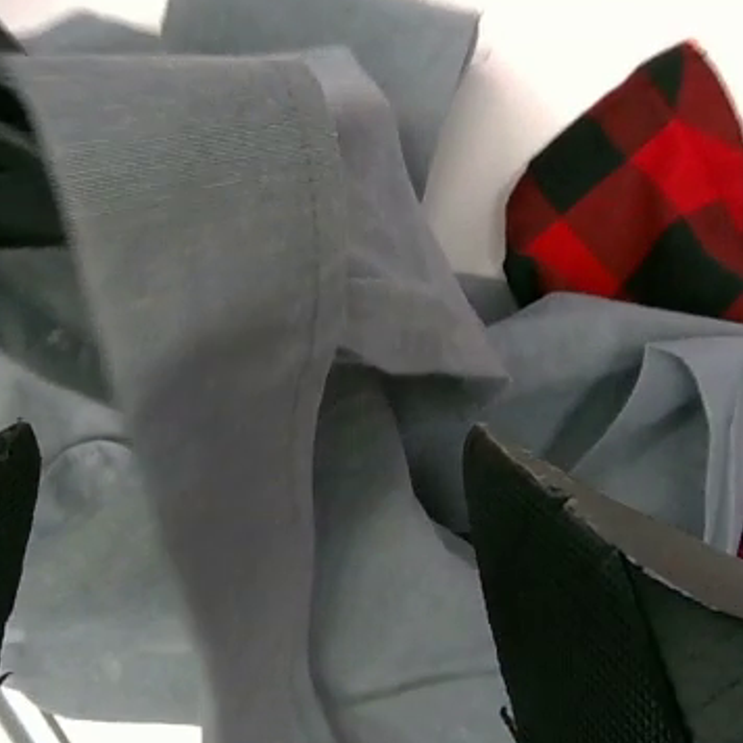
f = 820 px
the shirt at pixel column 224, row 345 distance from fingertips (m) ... 0.021
